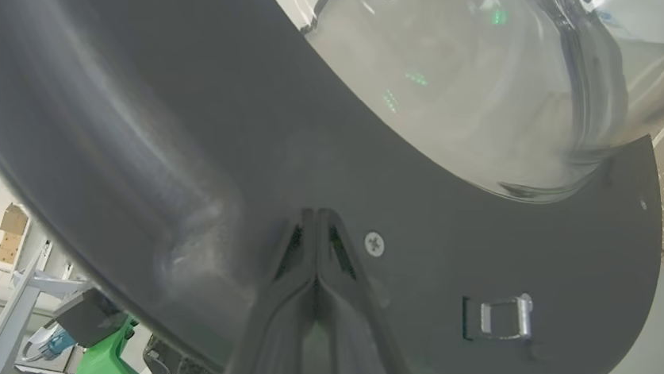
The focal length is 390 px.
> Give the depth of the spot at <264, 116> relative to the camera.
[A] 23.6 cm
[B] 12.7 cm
B
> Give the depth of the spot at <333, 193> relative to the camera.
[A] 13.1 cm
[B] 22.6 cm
A
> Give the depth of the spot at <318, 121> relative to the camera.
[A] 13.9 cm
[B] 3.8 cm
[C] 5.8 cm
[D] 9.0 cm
A
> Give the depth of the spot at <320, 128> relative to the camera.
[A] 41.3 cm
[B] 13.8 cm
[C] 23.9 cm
B
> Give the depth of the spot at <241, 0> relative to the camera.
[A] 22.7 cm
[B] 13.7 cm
B
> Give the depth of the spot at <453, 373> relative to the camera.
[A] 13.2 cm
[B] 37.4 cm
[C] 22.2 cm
A
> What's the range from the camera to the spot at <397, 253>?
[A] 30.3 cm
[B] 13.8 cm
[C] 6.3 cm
B
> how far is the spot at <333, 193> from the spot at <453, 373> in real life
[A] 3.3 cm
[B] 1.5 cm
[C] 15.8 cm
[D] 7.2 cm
D
